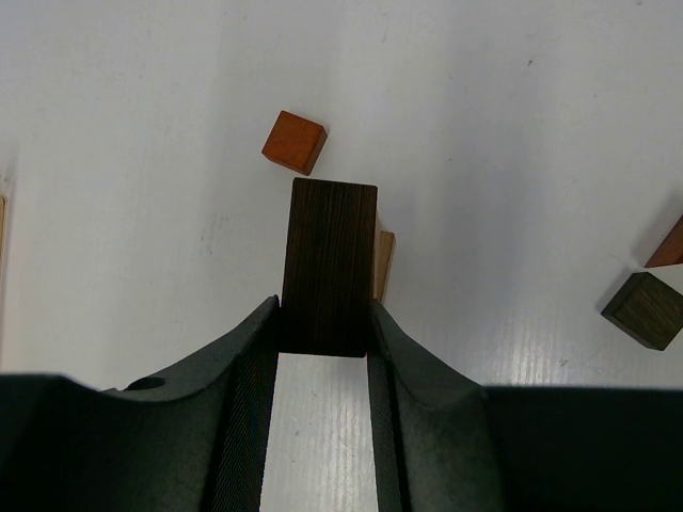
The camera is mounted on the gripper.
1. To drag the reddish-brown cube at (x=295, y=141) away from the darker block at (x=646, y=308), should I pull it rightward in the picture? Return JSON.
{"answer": "no"}
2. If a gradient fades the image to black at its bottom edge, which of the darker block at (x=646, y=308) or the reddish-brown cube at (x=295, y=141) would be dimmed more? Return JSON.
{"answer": "the darker block"}
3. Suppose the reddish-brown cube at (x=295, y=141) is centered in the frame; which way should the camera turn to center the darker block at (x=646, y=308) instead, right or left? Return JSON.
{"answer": "right"}
